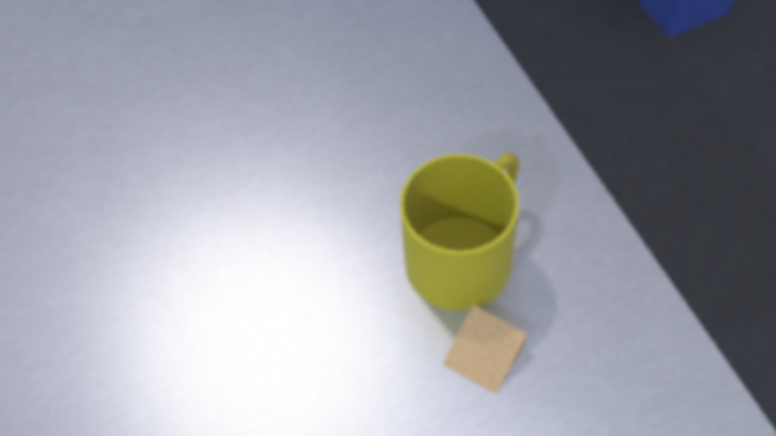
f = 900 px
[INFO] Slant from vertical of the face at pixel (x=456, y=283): 0 deg
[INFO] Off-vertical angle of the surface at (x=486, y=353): 65 deg
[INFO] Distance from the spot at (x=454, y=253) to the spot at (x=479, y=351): 10 centimeters
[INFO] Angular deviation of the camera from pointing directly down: 32 deg
